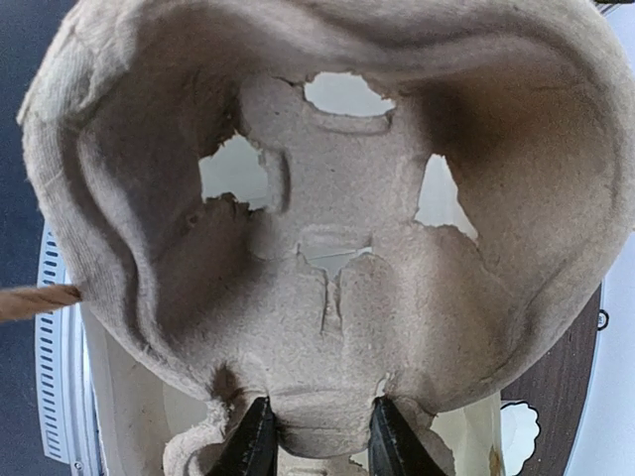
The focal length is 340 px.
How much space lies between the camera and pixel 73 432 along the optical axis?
0.902 feet

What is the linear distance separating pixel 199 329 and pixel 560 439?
0.642 m

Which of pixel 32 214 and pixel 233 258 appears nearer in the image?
pixel 233 258

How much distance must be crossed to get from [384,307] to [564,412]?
57.8cm

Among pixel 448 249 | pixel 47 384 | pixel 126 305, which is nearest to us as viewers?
pixel 126 305

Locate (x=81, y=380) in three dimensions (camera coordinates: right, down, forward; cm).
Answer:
(-27.0, 16.2, 28.7)

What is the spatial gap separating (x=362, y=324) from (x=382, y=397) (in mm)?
21

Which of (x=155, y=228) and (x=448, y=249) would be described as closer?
(x=155, y=228)

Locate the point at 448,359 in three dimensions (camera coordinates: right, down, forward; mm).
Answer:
(33, 33, 81)

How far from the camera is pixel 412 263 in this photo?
90 millimetres

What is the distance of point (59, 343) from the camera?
285 millimetres

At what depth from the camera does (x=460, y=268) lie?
0.085 meters

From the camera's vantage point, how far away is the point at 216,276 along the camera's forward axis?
0.277 ft

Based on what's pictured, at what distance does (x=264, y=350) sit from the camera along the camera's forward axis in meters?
0.082

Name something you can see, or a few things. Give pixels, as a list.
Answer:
- grey pulp cup carrier [337,228]

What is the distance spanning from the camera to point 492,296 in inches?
3.05

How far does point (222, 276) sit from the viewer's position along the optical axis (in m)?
0.086
